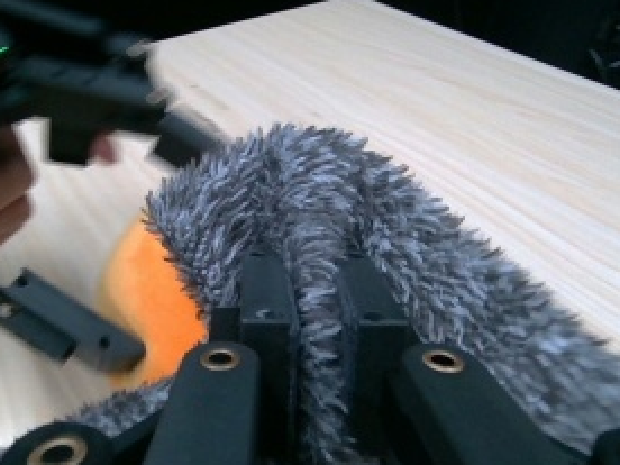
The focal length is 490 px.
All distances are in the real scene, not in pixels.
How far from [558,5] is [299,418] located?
164.6cm

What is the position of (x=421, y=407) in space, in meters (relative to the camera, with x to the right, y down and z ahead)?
(0.014, 0.022, 0.063)

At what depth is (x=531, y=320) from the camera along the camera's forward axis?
9.7cm

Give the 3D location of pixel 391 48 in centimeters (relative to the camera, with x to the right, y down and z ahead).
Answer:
(8.5, -19.6, 53.8)

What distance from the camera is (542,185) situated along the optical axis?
35.8 centimetres

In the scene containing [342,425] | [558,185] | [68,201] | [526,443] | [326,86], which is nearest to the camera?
[526,443]

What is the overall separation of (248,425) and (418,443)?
2.3 centimetres

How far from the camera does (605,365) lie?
9.1 cm

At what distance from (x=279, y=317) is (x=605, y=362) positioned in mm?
60

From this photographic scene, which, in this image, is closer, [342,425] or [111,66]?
[342,425]

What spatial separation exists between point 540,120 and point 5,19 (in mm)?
403

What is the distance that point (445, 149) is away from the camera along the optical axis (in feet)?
1.27

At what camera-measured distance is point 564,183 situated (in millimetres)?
363

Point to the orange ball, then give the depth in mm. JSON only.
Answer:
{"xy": [151, 297], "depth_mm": 114}

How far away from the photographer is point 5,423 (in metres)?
0.20

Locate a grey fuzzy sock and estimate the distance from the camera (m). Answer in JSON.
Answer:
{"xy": [407, 232], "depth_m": 0.105}

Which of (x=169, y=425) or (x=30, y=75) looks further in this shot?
(x=30, y=75)

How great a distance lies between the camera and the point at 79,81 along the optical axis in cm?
15.6

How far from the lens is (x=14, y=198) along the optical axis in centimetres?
18.6
